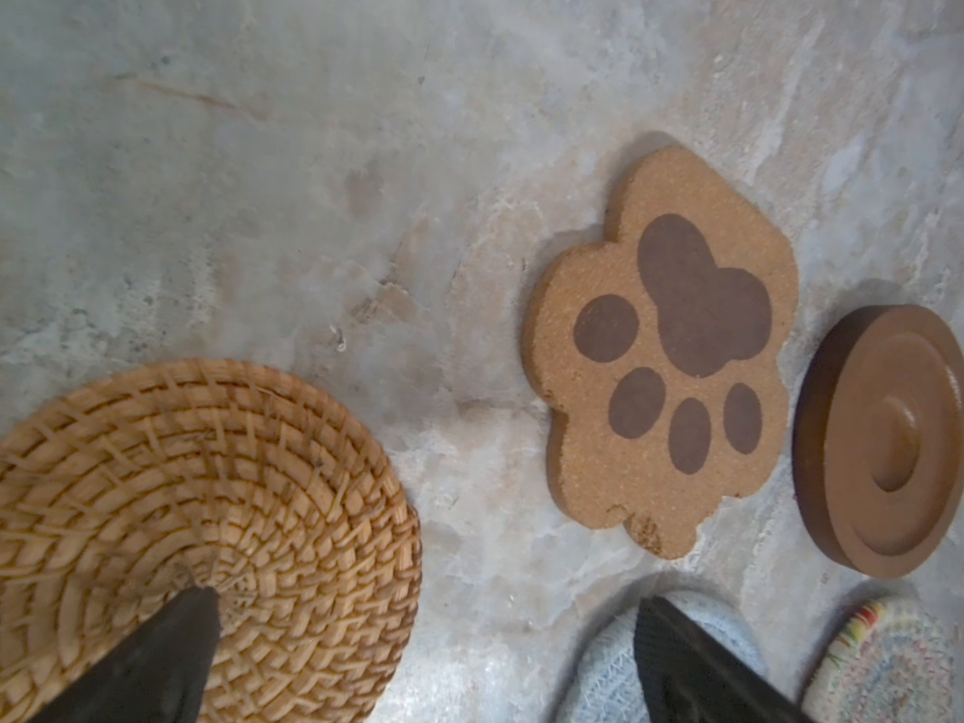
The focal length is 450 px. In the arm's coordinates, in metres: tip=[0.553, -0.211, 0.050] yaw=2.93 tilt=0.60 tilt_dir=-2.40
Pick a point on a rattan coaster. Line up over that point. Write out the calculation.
Rattan coaster: at (199, 471)
Spot straight below the gripper: (380, 547)
Gap right in the image: about -0.044 m
Gap up in the image: about 0.023 m
Image right, in the arm's axes = (cos(yaw), sin(yaw)) = (cos(2.93), sin(2.93)) = (-0.978, 0.210)
Image up, in the arm's axes = (-sin(yaw), cos(yaw)) = (-0.210, -0.978)
Move = gap right * image right + gap up * image up = -0.044 * (-0.978, 0.210) + 0.023 * (-0.210, -0.978) = (0.038, -0.032) m
Target = tip + move = (0.553, -0.211) + (0.038, -0.032) = (0.591, -0.243) m
Length of the move = sqrt(0.038^2 + (-0.032)^2) = 0.050 m
Already lined up (within 0.02 m)? 0.050 >= 0.02, so no
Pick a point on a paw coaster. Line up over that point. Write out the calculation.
Paw coaster: at (659, 316)
Spot straight below the gripper: (380, 547)
Gap right in the image: about 0.099 m
Gap up in the image: about 0.061 m
Image right, in the arm's axes = (cos(yaw), sin(yaw)) = (cos(2.93), sin(2.93)) = (-0.978, 0.210)
Image up, in the arm's axes = (-sin(yaw), cos(yaw)) = (-0.210, -0.978)
Move = gap right * image right + gap up * image up = 0.099 * (-0.978, 0.210) + 0.061 * (-0.210, -0.978) = (-0.110, -0.039) m
Target = tip + move = (0.553, -0.211) + (-0.110, -0.039) = (0.443, -0.250) m
Length of the move = sqrt((-0.110)^2 + (-0.039)^2) = 0.117 m
Already lined up (within 0.02 m)? 0.117 >= 0.02, so no
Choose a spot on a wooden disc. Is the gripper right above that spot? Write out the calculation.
Wooden disc: at (885, 406)
Spot straight below the gripper: (380, 547)
Gap right in the image: about 0.233 m
Gap up in the image: about 0.026 m
Image right, in the arm's axes = (cos(yaw), sin(yaw)) = (cos(2.93), sin(2.93)) = (-0.978, 0.210)
Image up, in the arm's axes = (-sin(yaw), cos(yaw)) = (-0.210, -0.978)
Move = gap right * image right + gap up * image up = 0.233 * (-0.978, 0.210) + 0.026 * (-0.210, -0.978) = (-0.233, 0.024) m
Target = tip + move = (0.553, -0.211) + (-0.233, 0.024) = (0.320, -0.187) m
Length of the move = sqrt((-0.233)^2 + 0.024^2) = 0.234 m
Lined up (within 0.02 m)? 0.234 >= 0.02, so no
